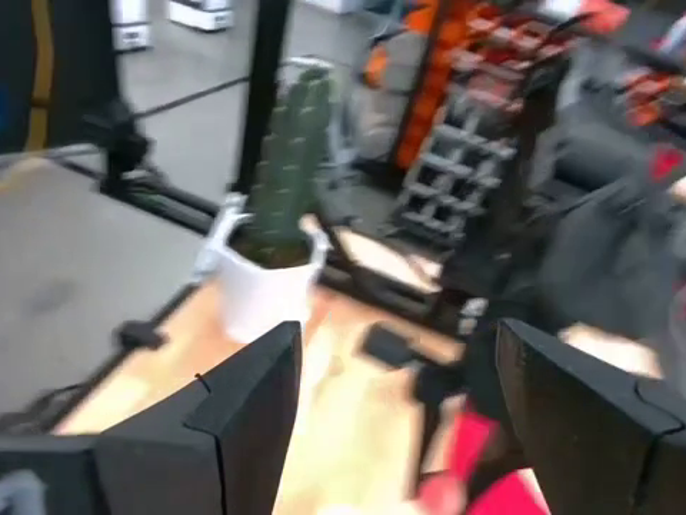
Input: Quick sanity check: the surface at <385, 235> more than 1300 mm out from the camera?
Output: yes
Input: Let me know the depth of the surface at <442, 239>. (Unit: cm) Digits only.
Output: 237.7
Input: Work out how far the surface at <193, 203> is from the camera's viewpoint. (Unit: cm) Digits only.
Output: 82.8
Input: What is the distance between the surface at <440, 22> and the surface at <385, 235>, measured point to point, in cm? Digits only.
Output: 110.4
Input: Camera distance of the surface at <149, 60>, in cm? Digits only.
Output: 377.1
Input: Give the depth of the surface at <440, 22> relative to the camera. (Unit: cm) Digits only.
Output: 230.4
